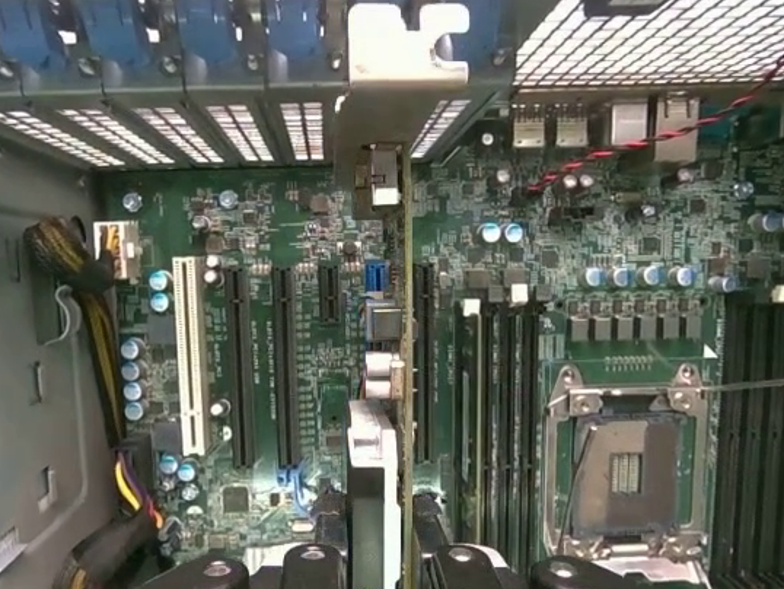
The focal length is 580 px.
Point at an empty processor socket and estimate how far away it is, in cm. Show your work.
Pixel: (636, 476)
Edge pixels: (625, 385), (625, 559)
Size in the image = 559 - 385 = 174 px
Actual size ≈ 8.3 cm
Distance from the camera = focal length · actual size / size in the image = 580 · 8.3 / 174 = 27.7 cm
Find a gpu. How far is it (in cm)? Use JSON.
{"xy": [372, 461], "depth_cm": 13.1}
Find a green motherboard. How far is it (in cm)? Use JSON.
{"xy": [636, 257], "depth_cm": 25.7}
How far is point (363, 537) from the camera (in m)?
0.128
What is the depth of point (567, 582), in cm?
9.6
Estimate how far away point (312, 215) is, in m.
0.253
